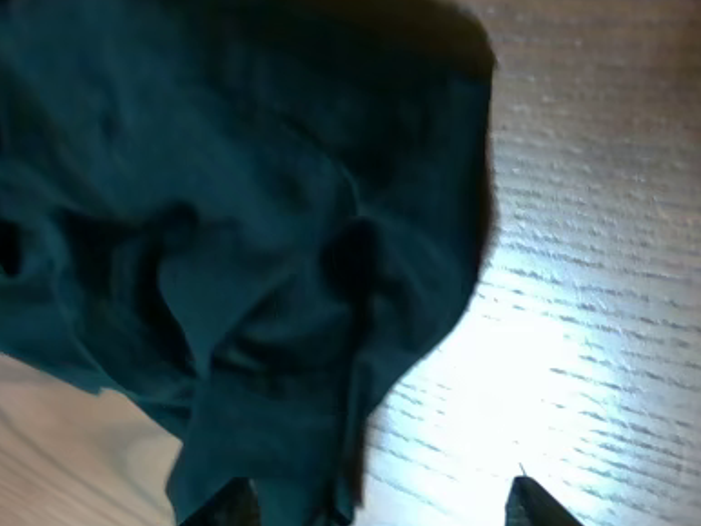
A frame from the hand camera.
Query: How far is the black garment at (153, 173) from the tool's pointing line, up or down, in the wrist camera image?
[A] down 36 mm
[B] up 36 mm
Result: B
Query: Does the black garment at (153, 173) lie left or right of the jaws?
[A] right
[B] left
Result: B
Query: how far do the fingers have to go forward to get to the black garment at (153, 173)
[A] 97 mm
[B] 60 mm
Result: A
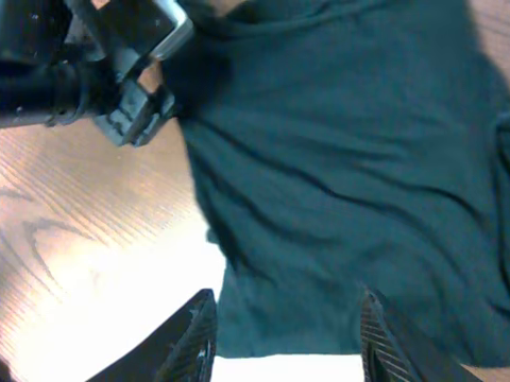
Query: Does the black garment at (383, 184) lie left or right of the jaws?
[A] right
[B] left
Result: A
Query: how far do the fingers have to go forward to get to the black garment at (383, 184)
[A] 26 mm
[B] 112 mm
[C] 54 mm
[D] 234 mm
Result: D
